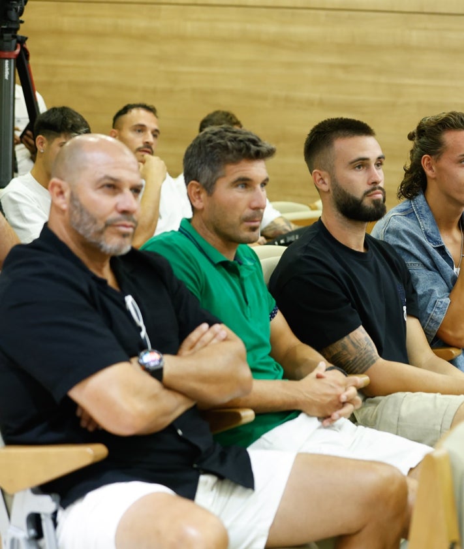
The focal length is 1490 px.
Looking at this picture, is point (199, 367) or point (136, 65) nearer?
point (199, 367)

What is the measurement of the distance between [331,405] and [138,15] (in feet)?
22.7

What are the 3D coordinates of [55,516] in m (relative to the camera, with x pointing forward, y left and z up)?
(2.84, 0.34, -0.46)

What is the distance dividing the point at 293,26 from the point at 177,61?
0.87m

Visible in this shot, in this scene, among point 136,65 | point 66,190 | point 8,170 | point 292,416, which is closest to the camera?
point 66,190

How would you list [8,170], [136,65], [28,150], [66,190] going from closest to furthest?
[66,190]
[8,170]
[28,150]
[136,65]

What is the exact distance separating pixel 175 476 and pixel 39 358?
425 millimetres

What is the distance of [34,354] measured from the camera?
105 inches

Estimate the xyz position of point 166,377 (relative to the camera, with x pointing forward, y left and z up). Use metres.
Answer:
(2.90, 0.13, -0.20)

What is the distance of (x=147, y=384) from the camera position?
2768 mm

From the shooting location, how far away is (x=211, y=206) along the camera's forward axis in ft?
12.6

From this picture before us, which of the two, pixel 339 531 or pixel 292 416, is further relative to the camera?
pixel 292 416

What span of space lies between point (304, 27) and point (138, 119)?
209cm

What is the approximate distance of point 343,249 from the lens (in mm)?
4458

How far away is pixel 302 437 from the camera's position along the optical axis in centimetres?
352

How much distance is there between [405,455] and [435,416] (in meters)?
0.48

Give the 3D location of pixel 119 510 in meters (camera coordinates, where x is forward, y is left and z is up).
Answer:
(2.64, 0.20, -0.42)

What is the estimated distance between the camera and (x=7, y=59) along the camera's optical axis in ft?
21.0

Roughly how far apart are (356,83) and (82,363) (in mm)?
7371

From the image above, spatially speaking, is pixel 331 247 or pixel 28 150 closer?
pixel 331 247

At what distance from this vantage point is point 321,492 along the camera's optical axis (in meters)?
3.00

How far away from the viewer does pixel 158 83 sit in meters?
10.3

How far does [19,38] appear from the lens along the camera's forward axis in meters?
6.57
